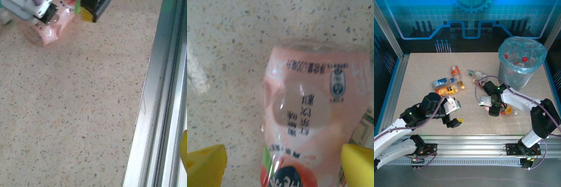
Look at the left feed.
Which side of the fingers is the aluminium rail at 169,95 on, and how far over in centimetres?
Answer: 14.3 centimeters right
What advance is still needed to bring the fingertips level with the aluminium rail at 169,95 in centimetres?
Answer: 19.6 centimeters
